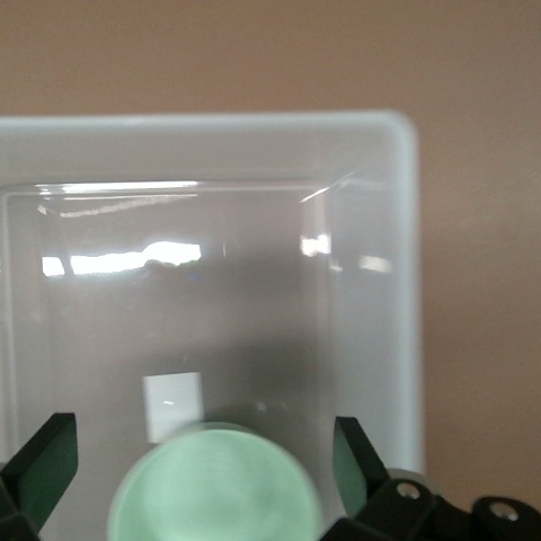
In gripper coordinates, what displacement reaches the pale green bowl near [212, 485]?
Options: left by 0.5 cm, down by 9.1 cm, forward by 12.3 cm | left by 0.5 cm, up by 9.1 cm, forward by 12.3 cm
left by 0.5 cm, down by 9.1 cm, forward by 12.3 cm
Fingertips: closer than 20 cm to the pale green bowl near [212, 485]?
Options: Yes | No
Yes
